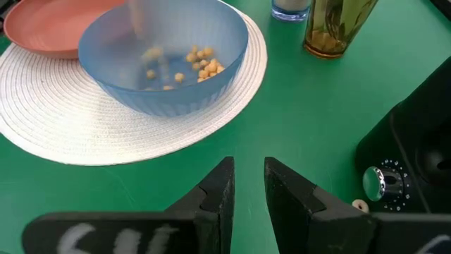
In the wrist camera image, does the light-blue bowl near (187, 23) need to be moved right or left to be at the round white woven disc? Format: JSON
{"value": "left"}
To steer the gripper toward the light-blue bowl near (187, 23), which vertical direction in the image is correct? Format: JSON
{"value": "up"}
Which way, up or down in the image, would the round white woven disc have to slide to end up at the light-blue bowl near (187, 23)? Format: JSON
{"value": "up"}
